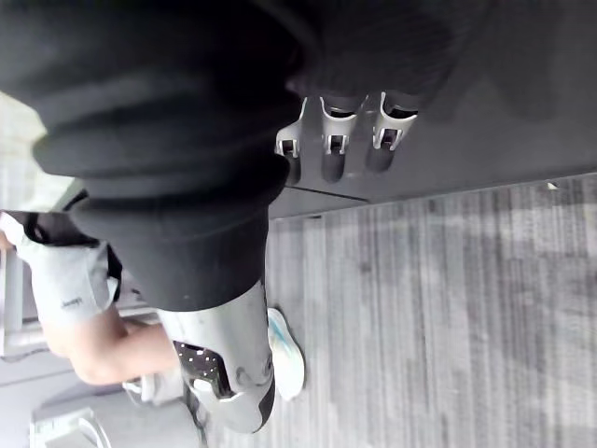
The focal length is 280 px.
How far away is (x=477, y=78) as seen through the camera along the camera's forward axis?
16.9 cm

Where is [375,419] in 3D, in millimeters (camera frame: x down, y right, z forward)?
(479, 219, 724)

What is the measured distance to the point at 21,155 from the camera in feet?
1.047

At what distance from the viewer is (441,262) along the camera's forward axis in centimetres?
64.7

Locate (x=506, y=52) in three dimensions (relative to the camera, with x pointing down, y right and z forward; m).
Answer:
(-0.099, 0.118, 0.151)

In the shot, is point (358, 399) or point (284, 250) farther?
point (284, 250)

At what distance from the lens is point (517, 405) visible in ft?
1.737

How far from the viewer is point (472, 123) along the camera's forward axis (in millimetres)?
202

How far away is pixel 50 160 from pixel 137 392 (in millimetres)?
1684

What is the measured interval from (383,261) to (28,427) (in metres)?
1.755

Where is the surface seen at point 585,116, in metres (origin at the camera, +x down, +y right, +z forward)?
(-0.077, 0.193, 0.178)

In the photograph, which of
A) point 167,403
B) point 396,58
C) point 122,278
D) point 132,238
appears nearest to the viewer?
point 396,58

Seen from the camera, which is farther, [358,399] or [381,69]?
[358,399]

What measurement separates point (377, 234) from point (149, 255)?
0.718 meters

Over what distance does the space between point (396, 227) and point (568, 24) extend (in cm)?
62.3

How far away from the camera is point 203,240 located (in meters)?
0.106

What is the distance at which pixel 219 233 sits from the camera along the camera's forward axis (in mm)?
92

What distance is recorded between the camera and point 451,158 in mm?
240

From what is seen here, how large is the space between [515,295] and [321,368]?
1.792ft

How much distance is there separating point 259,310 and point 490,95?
0.636 feet

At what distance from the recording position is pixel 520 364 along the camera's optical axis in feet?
1.748

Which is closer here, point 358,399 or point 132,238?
point 132,238

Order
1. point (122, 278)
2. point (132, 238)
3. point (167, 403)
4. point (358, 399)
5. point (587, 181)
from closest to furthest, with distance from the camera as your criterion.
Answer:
1. point (132, 238)
2. point (587, 181)
3. point (358, 399)
4. point (122, 278)
5. point (167, 403)
